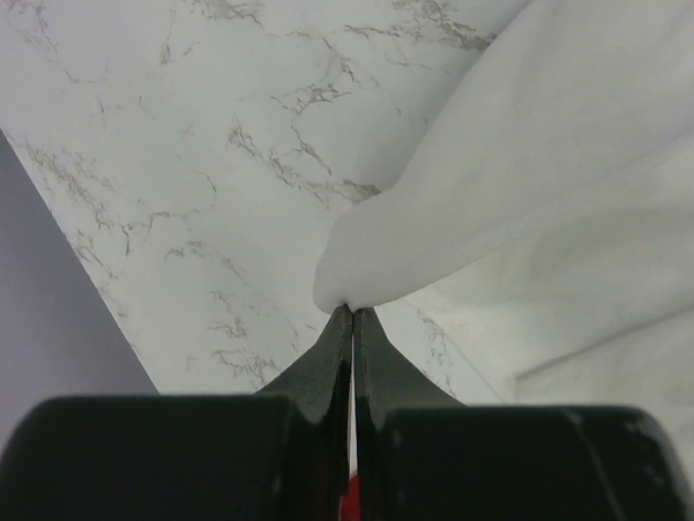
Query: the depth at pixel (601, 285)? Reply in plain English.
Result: That's 22.2 cm.
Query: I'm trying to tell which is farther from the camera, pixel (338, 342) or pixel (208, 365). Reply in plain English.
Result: Looks like pixel (208, 365).
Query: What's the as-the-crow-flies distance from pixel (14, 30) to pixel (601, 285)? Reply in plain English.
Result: I get 43.8 cm.
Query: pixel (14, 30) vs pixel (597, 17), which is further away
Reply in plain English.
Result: That would be pixel (14, 30).
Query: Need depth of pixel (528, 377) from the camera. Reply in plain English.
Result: Approximately 24.8 cm.
